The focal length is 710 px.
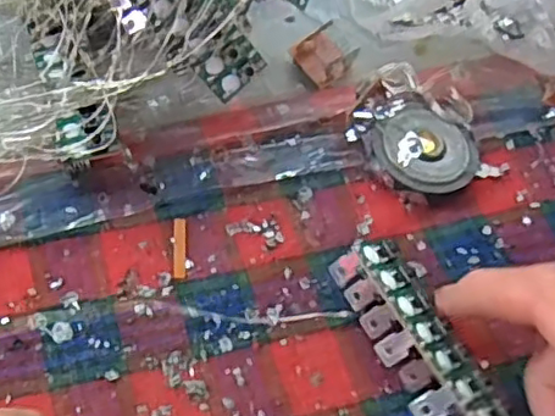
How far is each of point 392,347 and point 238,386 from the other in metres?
0.049

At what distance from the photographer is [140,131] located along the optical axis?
0.846 feet

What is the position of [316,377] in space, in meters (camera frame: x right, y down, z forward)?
(0.011, 0.053, 0.231)

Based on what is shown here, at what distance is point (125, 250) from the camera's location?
0.238 metres

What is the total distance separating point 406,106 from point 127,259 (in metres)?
0.119

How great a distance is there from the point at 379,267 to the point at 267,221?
0.138 feet

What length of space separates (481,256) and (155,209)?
114 millimetres

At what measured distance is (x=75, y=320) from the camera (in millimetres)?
224

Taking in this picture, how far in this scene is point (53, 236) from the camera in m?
0.236

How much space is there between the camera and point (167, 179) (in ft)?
0.831

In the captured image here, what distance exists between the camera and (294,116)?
0.894ft

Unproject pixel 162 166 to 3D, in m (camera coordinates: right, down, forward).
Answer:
(-0.042, -0.015, 0.255)

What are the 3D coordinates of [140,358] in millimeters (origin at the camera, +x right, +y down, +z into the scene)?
(-44, 47, 222)

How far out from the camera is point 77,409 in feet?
0.694

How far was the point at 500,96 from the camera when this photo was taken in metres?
0.298

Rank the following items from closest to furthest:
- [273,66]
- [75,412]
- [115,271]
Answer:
[75,412] → [115,271] → [273,66]

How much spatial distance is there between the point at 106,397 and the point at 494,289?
0.382 feet

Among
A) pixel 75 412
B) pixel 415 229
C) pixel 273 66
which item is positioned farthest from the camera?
pixel 273 66

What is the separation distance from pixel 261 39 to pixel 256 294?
11.6 centimetres

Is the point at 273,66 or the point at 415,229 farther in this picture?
the point at 273,66

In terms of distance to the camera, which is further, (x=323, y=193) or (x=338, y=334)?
(x=323, y=193)

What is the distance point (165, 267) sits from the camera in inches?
9.37

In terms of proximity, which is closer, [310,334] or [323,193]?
[310,334]
